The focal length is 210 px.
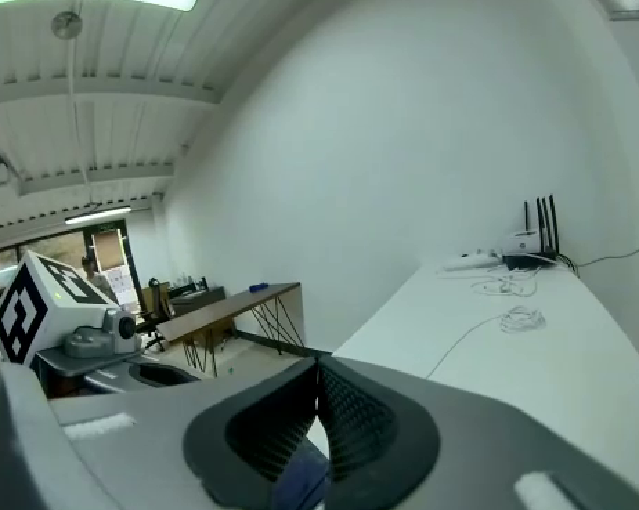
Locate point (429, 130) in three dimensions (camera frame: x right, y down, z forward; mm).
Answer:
(506, -577, 813)

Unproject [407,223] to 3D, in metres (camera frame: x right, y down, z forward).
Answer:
(0.440, -0.161, 0.992)

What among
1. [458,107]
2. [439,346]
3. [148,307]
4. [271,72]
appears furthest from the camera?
[148,307]

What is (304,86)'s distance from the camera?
3.752ft

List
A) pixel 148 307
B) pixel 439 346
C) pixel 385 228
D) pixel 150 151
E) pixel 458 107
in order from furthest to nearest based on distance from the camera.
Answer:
pixel 148 307 → pixel 150 151 → pixel 385 228 → pixel 458 107 → pixel 439 346

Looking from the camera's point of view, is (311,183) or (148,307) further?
(148,307)

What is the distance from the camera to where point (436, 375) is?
0.297 meters

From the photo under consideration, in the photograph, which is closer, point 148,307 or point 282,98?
point 282,98

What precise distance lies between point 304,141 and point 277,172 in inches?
12.71

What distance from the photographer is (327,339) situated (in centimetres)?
152.5

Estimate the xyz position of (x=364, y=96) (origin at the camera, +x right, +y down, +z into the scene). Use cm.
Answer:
(23.8, -85.4, 94.7)

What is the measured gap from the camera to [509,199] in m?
0.674

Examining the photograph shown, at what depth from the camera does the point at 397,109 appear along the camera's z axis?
0.872m

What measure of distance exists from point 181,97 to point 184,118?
1.845 feet

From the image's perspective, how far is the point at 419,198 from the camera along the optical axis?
0.926 metres

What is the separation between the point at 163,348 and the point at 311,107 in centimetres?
350.5

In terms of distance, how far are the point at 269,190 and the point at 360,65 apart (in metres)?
1.042

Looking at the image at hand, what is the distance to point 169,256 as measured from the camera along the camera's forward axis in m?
3.859

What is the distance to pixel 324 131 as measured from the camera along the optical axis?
1.151 metres

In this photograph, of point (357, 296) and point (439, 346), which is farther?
point (357, 296)

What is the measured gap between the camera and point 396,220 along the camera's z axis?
102.5cm

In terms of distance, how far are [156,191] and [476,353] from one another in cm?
500.2

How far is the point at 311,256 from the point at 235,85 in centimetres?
176.0
